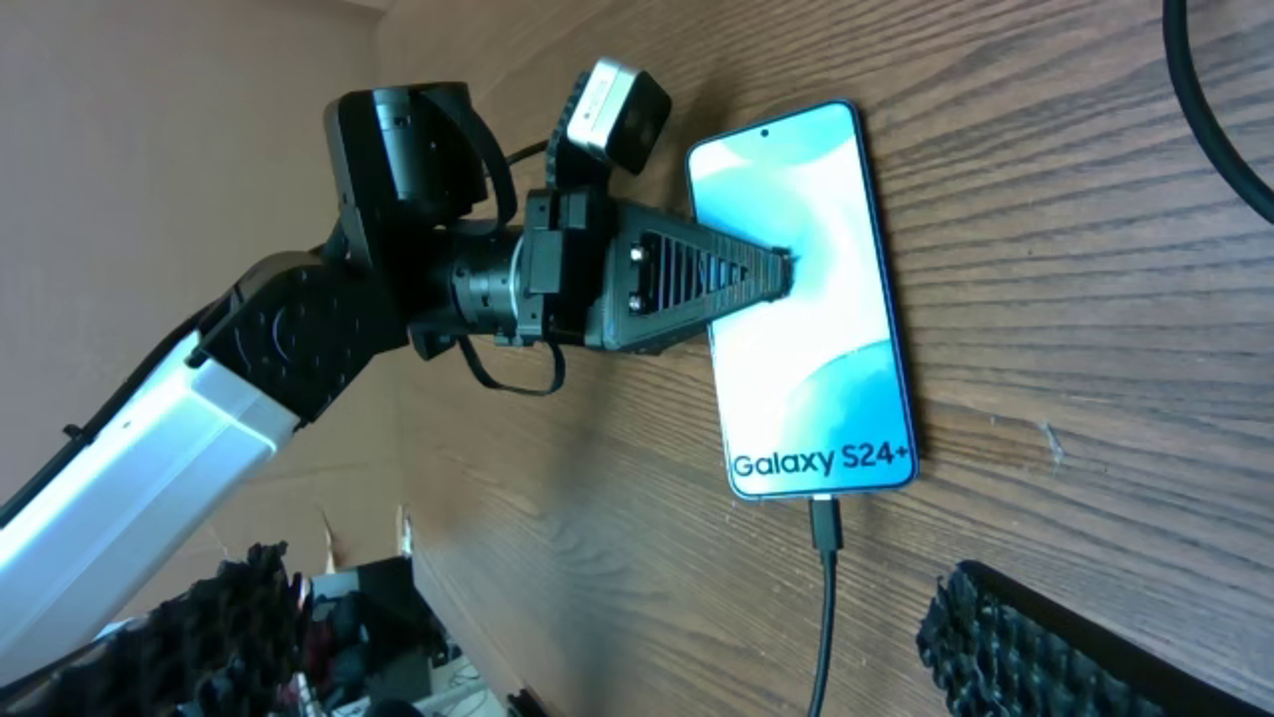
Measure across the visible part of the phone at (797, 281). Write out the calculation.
Real size ≈ 16.1 cm
Edge pixels: (775, 119), (826, 492)
Apparent size = √((826 − 775)² + (492 − 119)²) = 376 px
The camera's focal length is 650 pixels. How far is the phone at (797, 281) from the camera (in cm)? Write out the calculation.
Depth = focal length × real size / apparent size = 650 × 16.1 / 376 = 27.8 cm
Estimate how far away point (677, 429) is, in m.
0.388
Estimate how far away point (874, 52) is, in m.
0.259
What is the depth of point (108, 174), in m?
0.717
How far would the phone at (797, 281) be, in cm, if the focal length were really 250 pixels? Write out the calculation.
Depth = focal length × real size / apparent size = 250 × 16.1 / 376 = 10.7 cm
